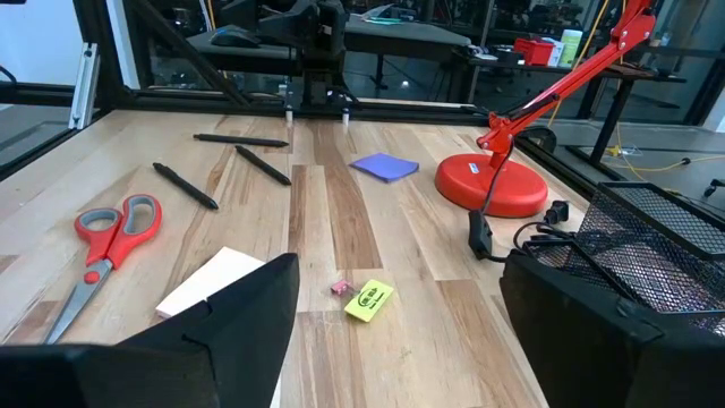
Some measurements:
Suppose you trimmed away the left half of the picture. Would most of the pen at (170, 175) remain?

no

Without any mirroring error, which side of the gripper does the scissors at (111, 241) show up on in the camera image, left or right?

left

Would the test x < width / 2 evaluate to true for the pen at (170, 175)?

yes

